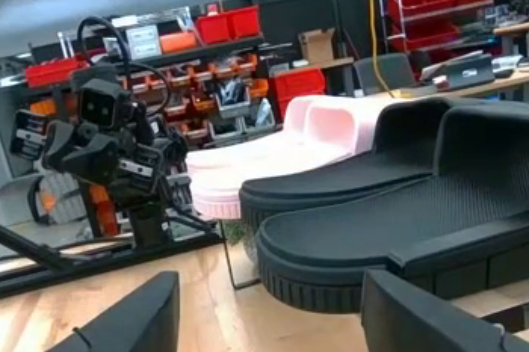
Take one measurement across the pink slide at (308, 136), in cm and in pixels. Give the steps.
Actual span ≈ 16.4 cm
Opposite edges: (193, 197), (376, 101)
Span in the image = √((376 − 193)² + (197 − 101)²) = 207 px
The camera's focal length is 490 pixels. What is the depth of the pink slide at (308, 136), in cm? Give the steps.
Distance = focal length × actual span / span in the image = 490 × 16.4 / 207 = 38.8 cm
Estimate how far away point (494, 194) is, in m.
0.23
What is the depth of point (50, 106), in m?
2.65
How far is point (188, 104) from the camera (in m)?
2.33
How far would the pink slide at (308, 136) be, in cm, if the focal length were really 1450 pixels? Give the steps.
Distance = focal length × actual span / span in the image = 1450 × 16.4 / 207 = 114.9 cm
